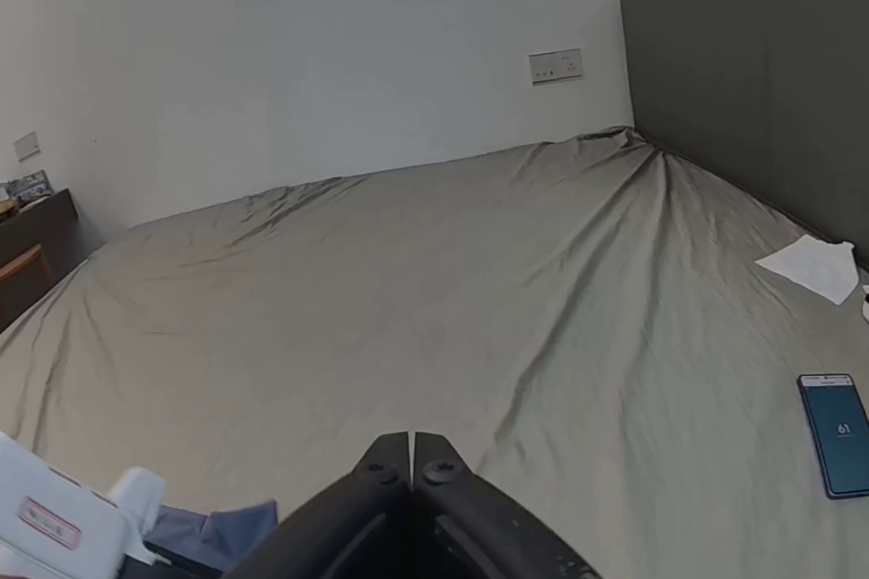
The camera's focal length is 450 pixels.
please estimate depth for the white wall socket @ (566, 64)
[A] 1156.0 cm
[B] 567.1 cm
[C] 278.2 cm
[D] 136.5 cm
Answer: D
